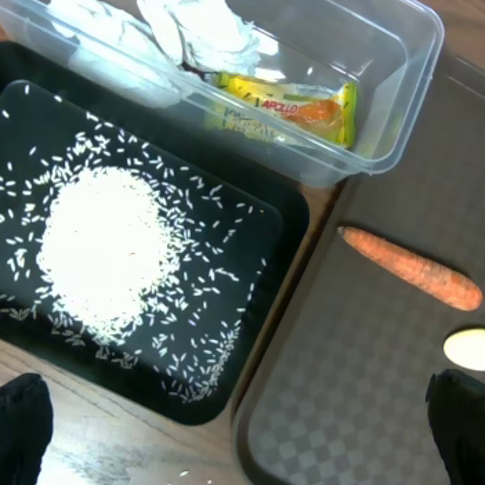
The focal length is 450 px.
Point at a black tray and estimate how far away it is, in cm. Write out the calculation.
Pixel: (14, 93)
Endpoints: (24, 348), (139, 106)
Apparent size = sqrt((139 - 24)^2 + (348 - 106)^2) = 268 px
True size ≈ 20.1 cm
Distance from the camera = focal length * true size / apparent size = 450 * 20.1 / 268 = 33.8 cm
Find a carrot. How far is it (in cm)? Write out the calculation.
Pixel: (447, 285)
Endpoints: (338, 231), (480, 302)
Apparent size = sqrt((480 - 338)^2 + (302 - 231)^2) = 159 px
True size ≈ 13.9 cm
Distance from the camera = focal length * true size / apparent size = 450 * 13.9 / 159 = 39.3 cm
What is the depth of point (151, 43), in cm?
34.1
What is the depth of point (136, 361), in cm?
33.9
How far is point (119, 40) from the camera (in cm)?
32.7
